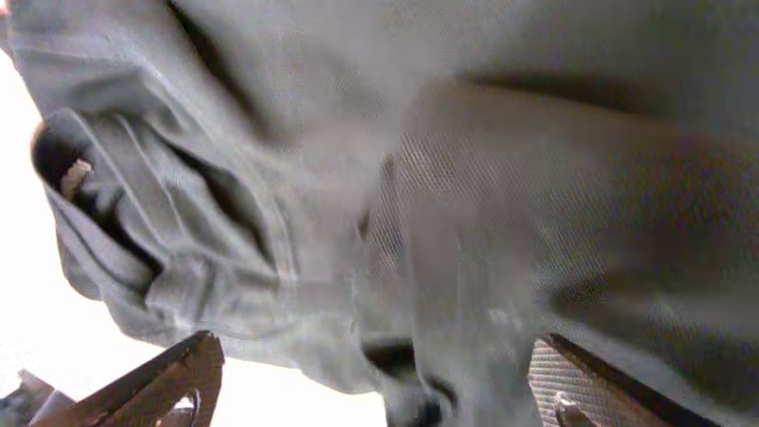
is the fabric seen at [346, 206] on the gripper's right side
Answer yes or no.
=> No.
How far must I push the gripper forward so the fingertips line up with the fabric seen at [346, 206]?
=> 2.8 inches.
How much up-down offset separates the fabric seen at [346, 206] from the TCP's approach line in the tool frame?
=> Up by 0.3 inches.
